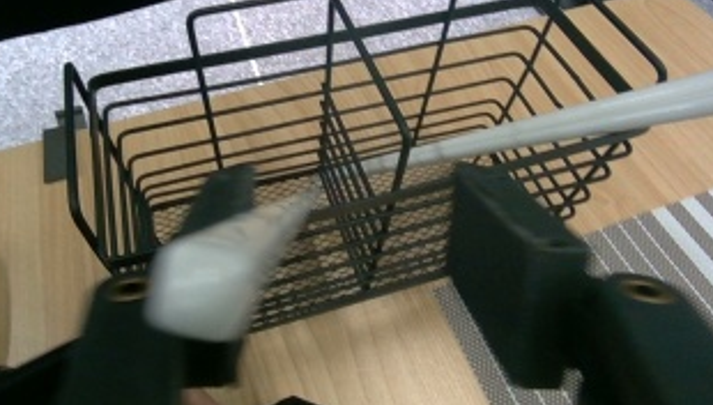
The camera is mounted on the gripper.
Report the point-to-point distance between the surface at [523, 164] and the surface at [238, 14].
A. 34 inches B. 120 inches C. 79 inches D. 52 inches
D. 52 inches
Camera distance of the surface at [42, 118]?
A. 43 inches B. 27 inches
A. 43 inches
Can you tell how far the surface at [378, 332] is from the camera?
A. 11 inches B. 20 inches
A. 11 inches
From this vantage point, how far off is the surface at [109, 19]?
A. 27 inches B. 51 inches
B. 51 inches
